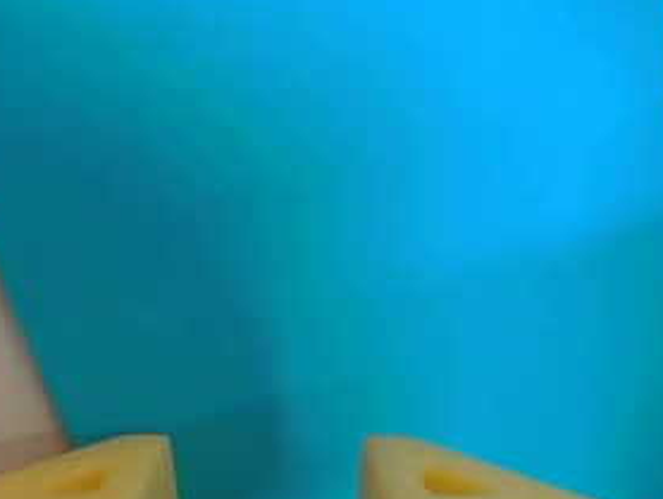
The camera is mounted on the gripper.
Prompt: Guess how far point column 573, row 106 is from the lens. Use cm. Digits only.
Response: 12.6

Prompt: Please identify which of point column 556, row 44 and point column 70, row 361 is nearest the camera.
Response: point column 70, row 361

Prompt: Give me the depth of point column 456, row 318. Use cm. Digits only.
Response: 11.8

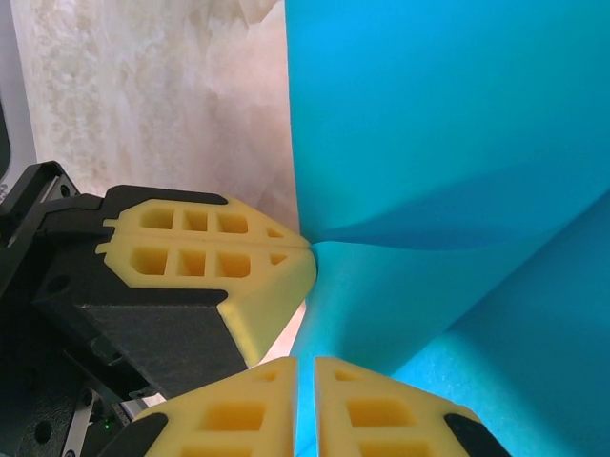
Prompt: Guess how far point column 348, row 164 is from the lens. Use cm. Digits only.
Response: 11.6

Prompt: Please identify which of point column 153, row 162 and point column 401, row 71 is nearest the camera.
Response: point column 401, row 71

Prompt: Give me the depth of point column 139, row 361. Use cm. Digits only.
Response: 9.8

